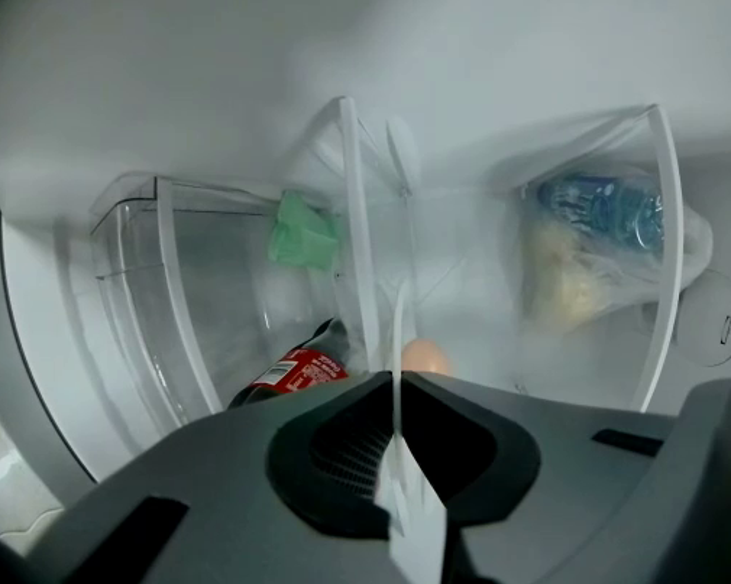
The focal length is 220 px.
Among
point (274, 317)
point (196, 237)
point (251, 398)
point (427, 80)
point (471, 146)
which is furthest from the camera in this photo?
point (274, 317)

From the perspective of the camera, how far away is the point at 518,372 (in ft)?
1.238

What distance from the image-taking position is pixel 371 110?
0.334ft

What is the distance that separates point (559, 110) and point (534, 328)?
0.378 m

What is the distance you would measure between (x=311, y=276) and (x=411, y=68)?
35.4cm

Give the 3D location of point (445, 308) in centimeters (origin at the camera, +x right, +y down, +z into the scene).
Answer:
(14.6, 3.3, 38.9)

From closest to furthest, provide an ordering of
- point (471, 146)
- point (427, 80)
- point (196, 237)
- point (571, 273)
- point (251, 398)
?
point (427, 80) → point (471, 146) → point (251, 398) → point (571, 273) → point (196, 237)

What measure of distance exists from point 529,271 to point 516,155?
0.737 feet

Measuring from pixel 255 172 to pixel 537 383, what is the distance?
0.573 metres

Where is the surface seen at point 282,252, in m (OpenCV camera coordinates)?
(-0.107, -0.049, 0.275)

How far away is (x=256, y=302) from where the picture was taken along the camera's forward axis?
41.7 cm

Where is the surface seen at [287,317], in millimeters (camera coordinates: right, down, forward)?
(-151, 50, 422)

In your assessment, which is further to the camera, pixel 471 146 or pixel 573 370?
pixel 573 370

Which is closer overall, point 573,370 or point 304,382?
point 304,382

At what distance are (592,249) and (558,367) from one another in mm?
278

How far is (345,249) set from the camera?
1.237 feet

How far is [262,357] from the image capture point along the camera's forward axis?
1.365ft

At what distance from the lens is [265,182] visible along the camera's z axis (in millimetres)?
205

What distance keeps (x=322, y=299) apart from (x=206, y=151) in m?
0.308

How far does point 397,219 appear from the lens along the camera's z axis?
1.196ft

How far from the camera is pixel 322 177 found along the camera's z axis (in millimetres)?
217

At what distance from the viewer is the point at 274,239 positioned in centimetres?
26.7

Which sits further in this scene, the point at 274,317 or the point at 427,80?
the point at 274,317
